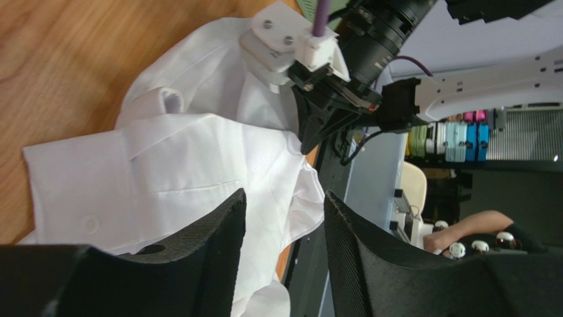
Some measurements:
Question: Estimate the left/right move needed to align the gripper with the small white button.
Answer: left: 0.130 meters

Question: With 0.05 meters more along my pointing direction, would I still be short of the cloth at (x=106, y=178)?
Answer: no

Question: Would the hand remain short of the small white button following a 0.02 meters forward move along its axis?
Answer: no

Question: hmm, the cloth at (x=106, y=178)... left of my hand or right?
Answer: left

